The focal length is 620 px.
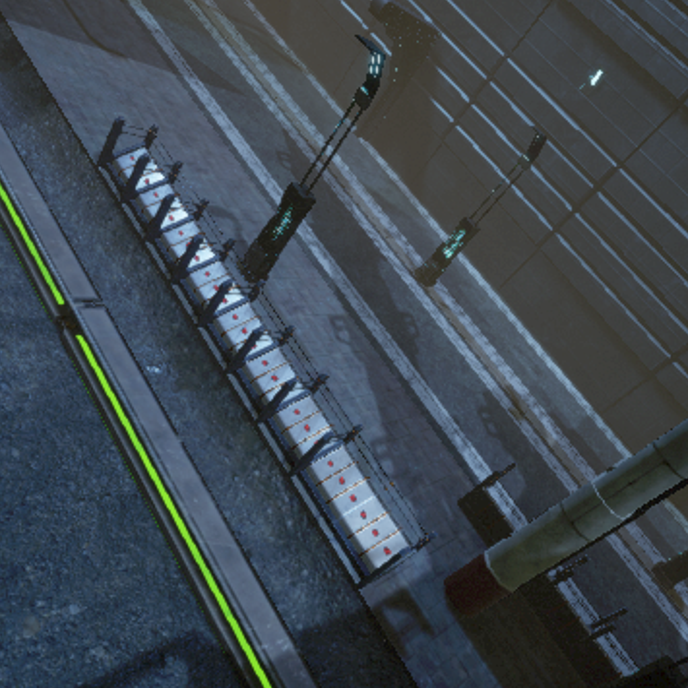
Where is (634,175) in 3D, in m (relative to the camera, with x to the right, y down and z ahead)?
(9.69, -5.51, 21.14)

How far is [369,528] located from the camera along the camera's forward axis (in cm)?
1062

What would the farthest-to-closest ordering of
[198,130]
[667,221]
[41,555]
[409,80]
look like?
1. [409,80]
2. [667,221]
3. [198,130]
4. [41,555]

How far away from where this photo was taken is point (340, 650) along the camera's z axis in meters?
9.90

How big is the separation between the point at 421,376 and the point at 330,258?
4377 millimetres

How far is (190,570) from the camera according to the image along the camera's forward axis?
9.66 m

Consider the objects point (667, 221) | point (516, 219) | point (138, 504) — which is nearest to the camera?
point (138, 504)

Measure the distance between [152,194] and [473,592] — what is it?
1056cm

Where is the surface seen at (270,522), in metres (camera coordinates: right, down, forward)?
(-1.31, 3.22, 10.88)

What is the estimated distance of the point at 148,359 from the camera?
40.4ft

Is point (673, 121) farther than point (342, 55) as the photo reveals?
No

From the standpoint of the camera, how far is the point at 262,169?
1934 cm

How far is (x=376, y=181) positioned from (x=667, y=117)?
1007 centimetres

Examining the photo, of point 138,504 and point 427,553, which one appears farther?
point 427,553

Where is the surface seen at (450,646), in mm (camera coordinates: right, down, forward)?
(1877, 5333, 10448)

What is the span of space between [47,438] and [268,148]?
528 inches

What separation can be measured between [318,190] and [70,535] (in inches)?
565

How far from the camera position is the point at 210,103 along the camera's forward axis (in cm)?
2040

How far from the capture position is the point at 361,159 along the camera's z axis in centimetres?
2538

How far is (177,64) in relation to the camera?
2096 centimetres

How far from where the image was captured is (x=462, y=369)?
59.2ft

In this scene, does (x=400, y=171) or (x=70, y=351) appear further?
(x=400, y=171)

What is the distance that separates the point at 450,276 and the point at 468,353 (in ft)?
14.6
